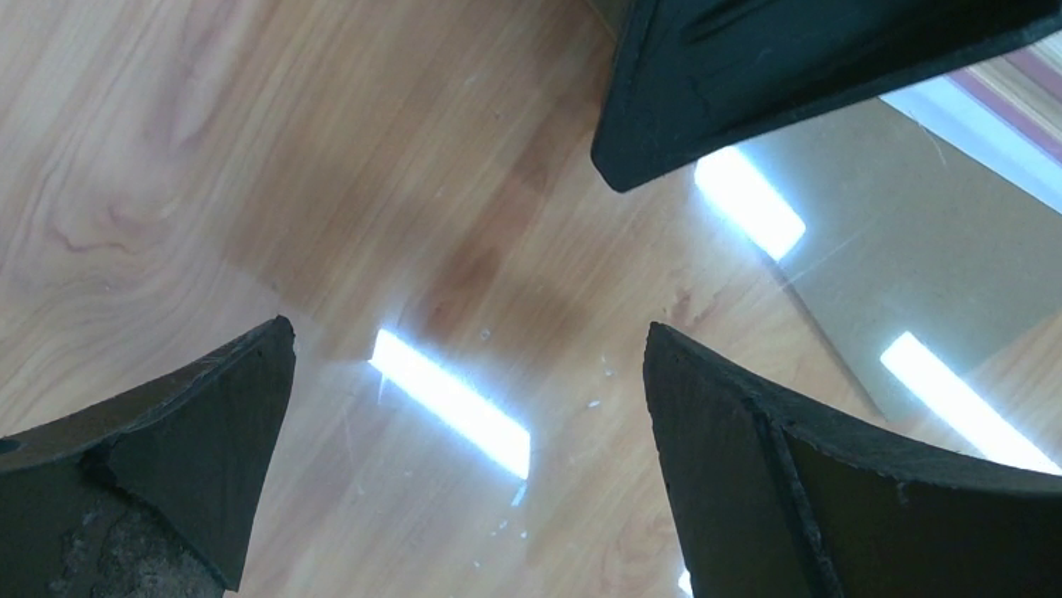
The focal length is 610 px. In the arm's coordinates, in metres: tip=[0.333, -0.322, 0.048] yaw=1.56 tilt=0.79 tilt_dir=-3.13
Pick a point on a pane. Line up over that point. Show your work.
Pane: at (926, 247)
Spot straight below the gripper: (469, 309)
Error right in the picture ≈ 0.136 m
Error up in the picture ≈ 0.020 m
Picture right, in the arm's axes = (cos(yaw), sin(yaw)) = (cos(1.56), sin(1.56)) = (0.011, 1.000)
Picture up, in the arm's axes = (-sin(yaw), cos(yaw)) = (-1.000, 0.011)
Move = error right × picture right + error up × picture up = 0.136 × (0.011, 1.000) + 0.020 × (-1.000, 0.011) = (-0.019, 0.136) m
Target = tip + move = (0.333, -0.322) + (-0.019, 0.136) = (0.314, -0.186) m
Length of the move = √((-0.019)² + 0.136²) = 0.137 m
Lined up to begin with (within 0.02 m)? 0.137 ≥ 0.02, so no
